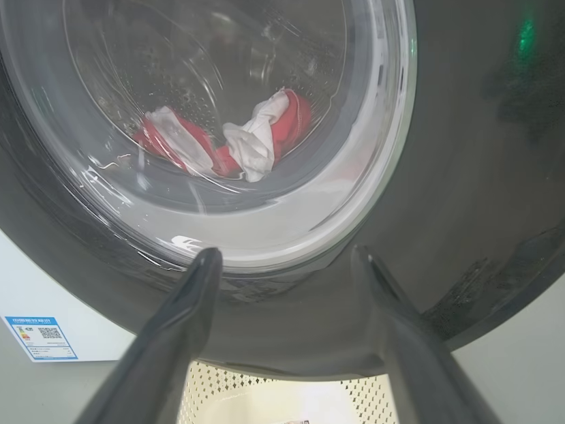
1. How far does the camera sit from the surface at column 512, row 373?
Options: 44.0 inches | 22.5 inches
22.5 inches
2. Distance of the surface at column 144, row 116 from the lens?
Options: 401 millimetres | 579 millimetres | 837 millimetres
401 millimetres
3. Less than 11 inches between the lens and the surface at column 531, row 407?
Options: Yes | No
No
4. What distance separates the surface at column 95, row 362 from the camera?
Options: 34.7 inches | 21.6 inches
21.6 inches
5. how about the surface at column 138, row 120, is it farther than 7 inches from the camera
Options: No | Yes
Yes
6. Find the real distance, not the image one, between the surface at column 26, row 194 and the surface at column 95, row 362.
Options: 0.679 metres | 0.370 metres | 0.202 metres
0.370 metres
